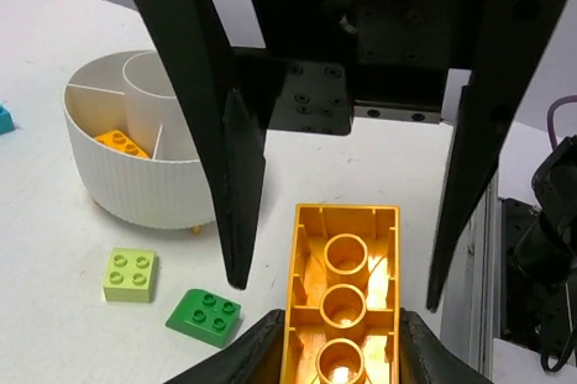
1. A robot must accept the correct claim about distance to the camera. Which does it accept: the green brick near column 205, row 316 is nearer or the orange lego near column 340, row 366 is nearer?
the orange lego is nearer
2. If an outpainting tool extended the scene outward past the orange lego near column 340, row 366, away from the green brick near column 205, row 316, which border would grow, left or right?
right
3. To slide the green brick near column 205, row 316 toward the orange lego near column 340, row 366, which way do I push it, left or right, from the camera's view?
right
